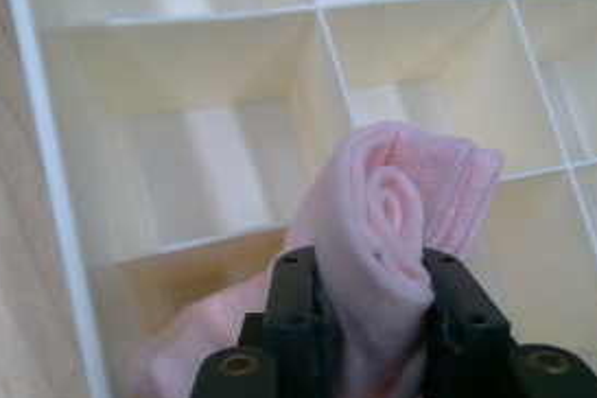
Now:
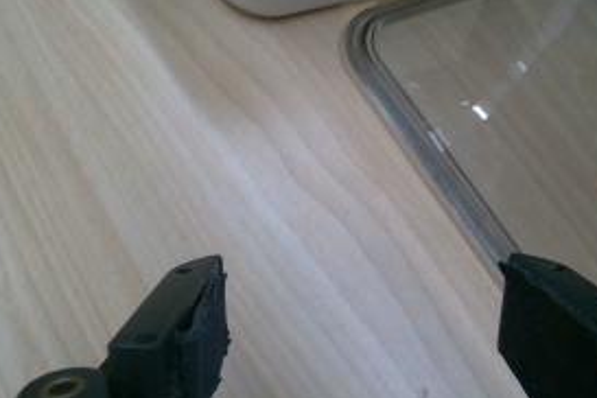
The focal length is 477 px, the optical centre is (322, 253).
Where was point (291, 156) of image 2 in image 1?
out of view
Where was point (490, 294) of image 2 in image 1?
out of view
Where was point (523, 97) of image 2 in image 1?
out of view
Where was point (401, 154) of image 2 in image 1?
out of view
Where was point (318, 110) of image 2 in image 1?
out of view
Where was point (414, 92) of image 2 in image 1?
out of view
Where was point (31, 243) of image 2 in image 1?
out of view
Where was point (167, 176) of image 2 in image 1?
out of view
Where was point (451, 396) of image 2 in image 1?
out of view
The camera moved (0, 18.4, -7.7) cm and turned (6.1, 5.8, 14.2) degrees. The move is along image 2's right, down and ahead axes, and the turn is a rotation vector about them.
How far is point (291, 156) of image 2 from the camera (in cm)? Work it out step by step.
Match in image 1: out of view, so can't triangulate
Depth by eye: about 19.6 cm
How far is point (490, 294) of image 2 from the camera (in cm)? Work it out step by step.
Match in image 1: out of view, so can't triangulate
Depth by eye: about 19.9 cm
